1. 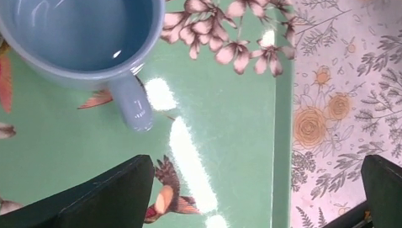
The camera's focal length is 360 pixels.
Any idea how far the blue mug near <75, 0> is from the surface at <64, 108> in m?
0.083m

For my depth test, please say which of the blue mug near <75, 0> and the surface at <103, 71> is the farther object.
the blue mug near <75, 0>

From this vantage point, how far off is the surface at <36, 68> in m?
0.220m

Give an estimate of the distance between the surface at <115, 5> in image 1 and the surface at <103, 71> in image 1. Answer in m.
0.097m

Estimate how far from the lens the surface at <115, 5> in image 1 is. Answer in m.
0.299m

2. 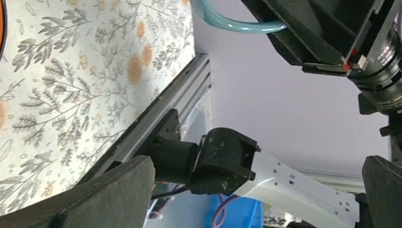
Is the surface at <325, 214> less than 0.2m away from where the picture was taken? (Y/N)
N

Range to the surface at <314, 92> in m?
0.764m

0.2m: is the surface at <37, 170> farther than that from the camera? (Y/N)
Y

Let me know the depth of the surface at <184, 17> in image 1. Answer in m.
0.317m

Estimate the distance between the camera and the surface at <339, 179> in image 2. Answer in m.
0.835m

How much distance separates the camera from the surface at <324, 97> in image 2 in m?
0.763m

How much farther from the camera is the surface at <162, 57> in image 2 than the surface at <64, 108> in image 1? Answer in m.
0.277m

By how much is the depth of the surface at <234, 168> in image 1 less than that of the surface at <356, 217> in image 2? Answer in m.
0.172m

